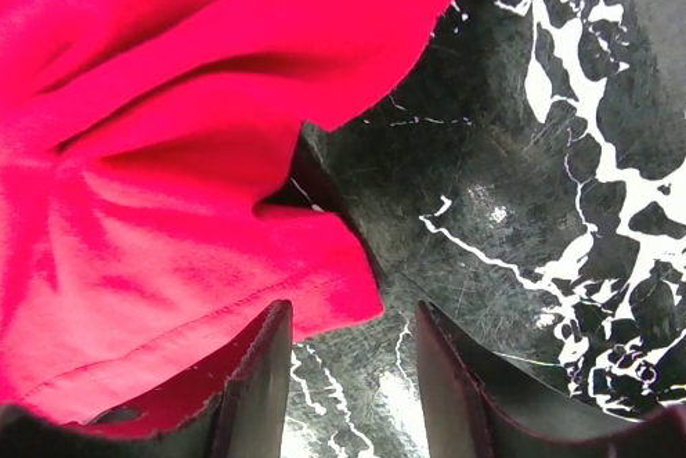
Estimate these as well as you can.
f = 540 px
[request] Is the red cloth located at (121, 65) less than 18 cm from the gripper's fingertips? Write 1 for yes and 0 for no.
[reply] 1
